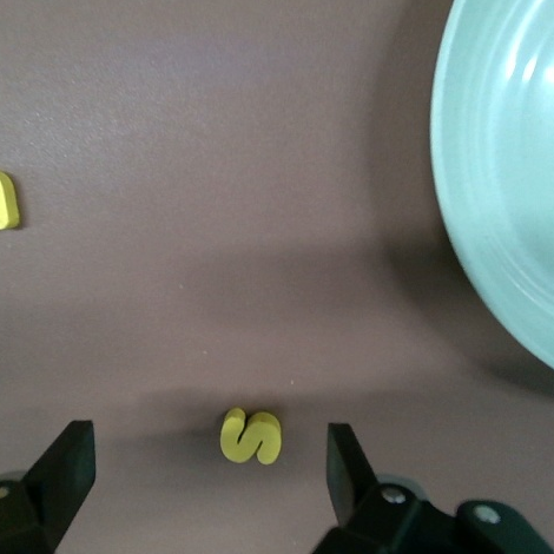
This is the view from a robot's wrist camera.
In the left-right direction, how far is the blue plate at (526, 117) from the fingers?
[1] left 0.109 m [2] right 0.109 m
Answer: [2]
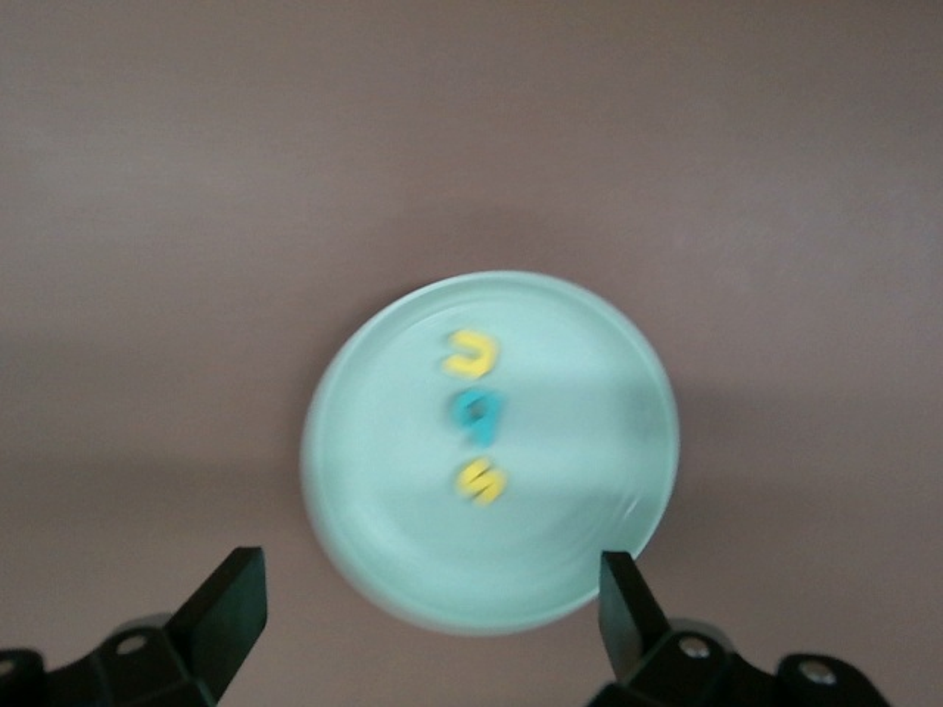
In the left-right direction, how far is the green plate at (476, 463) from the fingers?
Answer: Right 0.013 m.
